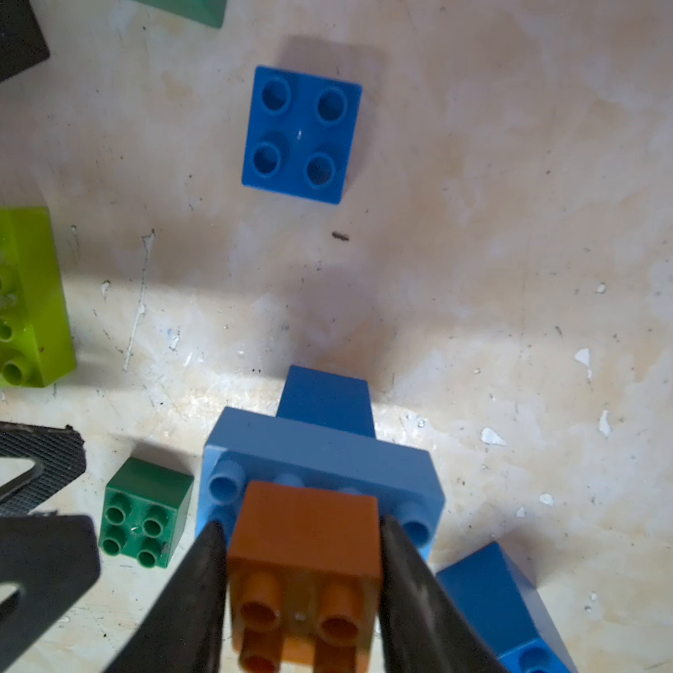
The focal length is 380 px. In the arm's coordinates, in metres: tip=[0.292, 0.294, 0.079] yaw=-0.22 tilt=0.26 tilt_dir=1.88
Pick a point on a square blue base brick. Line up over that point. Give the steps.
Square blue base brick: at (302, 118)
Where the gripper would land: (301, 539)
Offset right in the image: about -0.006 m
Offset up in the image: about 0.100 m
Image right, in the arm's axes = (cos(yaw), sin(yaw)) = (cos(-0.22), sin(-0.22)) = (0.976, -0.218)
Image up, in the arm's axes = (-sin(yaw), cos(yaw)) = (0.218, 0.976)
Move = offset right * image right + offset up * image up = -0.006 * (0.976, -0.218) + 0.100 * (0.218, 0.976) = (0.016, 0.099) m
Goal = tip + move = (0.292, 0.294) + (0.016, 0.099) = (0.308, 0.393) m
Length of the move = sqrt(0.016^2 + 0.099^2) = 0.100 m
Lined up to begin with (within 0.02 m)? 0.100 >= 0.02, so no
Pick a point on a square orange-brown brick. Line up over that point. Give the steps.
Square orange-brown brick: at (305, 554)
Where the gripper would land: (301, 539)
Offset right in the image: about 0.003 m
Offset up in the image: about 0.011 m (as if seen from straight overhead; perspective puts the point's pixel below the landing spot)
Image right, in the arm's axes = (cos(yaw), sin(yaw)) = (cos(-0.22), sin(-0.22)) = (0.976, -0.218)
Image up, in the arm's axes = (-sin(yaw), cos(yaw)) = (0.218, 0.976)
Move = offset right * image right + offset up * image up = 0.003 * (0.976, -0.218) + 0.011 * (0.218, 0.976) = (0.005, 0.010) m
Goal = tip + move = (0.292, 0.294) + (0.005, 0.010) = (0.297, 0.304) m
Length of the move = sqrt(0.005^2 + 0.010^2) = 0.011 m
Lined up to begin with (within 0.02 m)? 0.011 < 0.02, so yes
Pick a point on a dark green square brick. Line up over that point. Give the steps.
Dark green square brick: at (148, 492)
Where the gripper would land: (301, 539)
Offset right in the image: about -0.071 m
Offset up in the image: about -0.031 m (as if seen from straight overhead; perspective puts the point's pixel above the landing spot)
Image right, in the arm's axes = (cos(yaw), sin(yaw)) = (cos(-0.22), sin(-0.22)) = (0.976, -0.218)
Image up, in the arm's axes = (-sin(yaw), cos(yaw)) = (0.218, 0.976)
Move = offset right * image right + offset up * image up = -0.071 * (0.976, -0.218) + (-0.031) * (0.218, 0.976) = (-0.076, -0.015) m
Goal = tip + move = (0.292, 0.294) + (-0.076, -0.015) = (0.216, 0.279) m
Length of the move = sqrt((-0.076)^2 + (-0.015)^2) = 0.077 m
Lined up to begin with (within 0.02 m)? 0.077 >= 0.02, so no
